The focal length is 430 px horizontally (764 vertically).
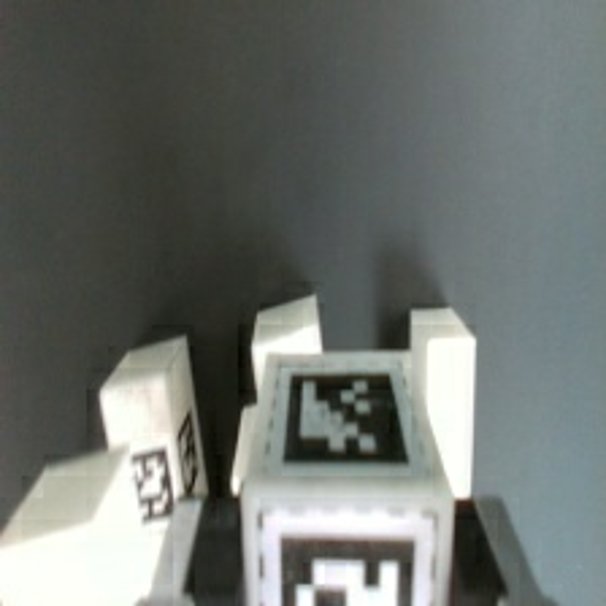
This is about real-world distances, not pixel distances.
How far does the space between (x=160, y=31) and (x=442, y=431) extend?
0.166 meters

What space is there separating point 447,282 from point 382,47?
7.4 centimetres

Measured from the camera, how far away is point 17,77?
198mm

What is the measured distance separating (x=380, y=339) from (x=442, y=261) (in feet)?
0.126

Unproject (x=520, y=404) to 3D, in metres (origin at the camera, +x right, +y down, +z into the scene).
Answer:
(0.113, 0.032, 0.228)

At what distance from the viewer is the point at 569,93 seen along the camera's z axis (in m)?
0.207

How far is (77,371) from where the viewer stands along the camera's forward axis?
21.9 cm

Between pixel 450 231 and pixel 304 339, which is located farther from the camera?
pixel 450 231

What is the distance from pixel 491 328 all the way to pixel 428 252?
41mm

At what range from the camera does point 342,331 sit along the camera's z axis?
0.220m

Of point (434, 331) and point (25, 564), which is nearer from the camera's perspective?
point (25, 564)

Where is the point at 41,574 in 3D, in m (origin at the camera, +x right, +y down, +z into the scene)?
(-0.079, 0.046, 0.127)

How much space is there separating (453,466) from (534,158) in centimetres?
9.4

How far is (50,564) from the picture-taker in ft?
0.416

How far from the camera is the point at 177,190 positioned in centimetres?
20.8

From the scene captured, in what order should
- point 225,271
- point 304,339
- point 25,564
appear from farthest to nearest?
point 225,271
point 304,339
point 25,564

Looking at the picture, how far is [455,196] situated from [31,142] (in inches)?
8.06

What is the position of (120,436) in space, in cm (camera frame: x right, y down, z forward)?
(-8.4, 3.5, 19.2)

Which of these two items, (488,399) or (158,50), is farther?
(488,399)

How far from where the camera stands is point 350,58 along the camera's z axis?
20.2 centimetres

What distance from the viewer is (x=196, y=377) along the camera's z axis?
0.221 meters

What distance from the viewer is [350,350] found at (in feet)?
0.726

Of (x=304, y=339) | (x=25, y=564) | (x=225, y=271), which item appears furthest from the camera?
(x=225, y=271)
